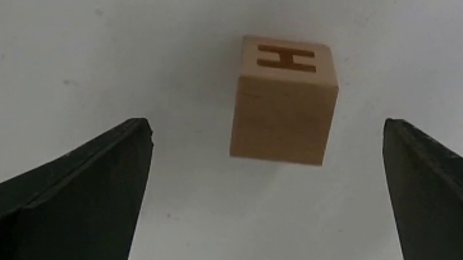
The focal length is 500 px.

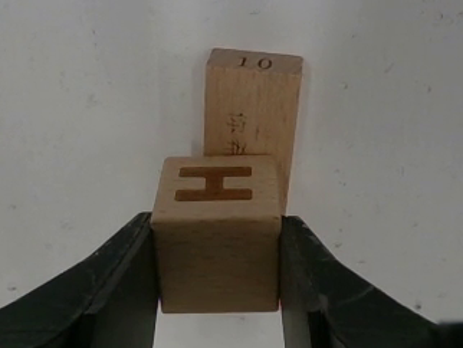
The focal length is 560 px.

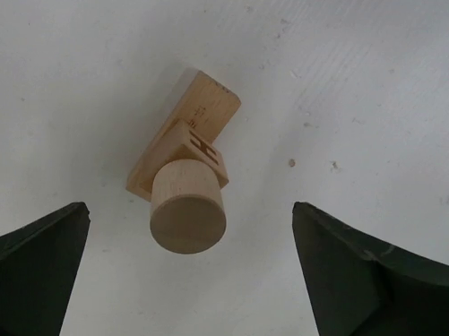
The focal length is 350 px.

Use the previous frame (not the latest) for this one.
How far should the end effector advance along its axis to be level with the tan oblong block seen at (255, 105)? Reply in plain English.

Around 2 centimeters to go.

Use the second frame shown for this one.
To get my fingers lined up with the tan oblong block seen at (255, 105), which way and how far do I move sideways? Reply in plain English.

Approximately 1 centimeter to the right.

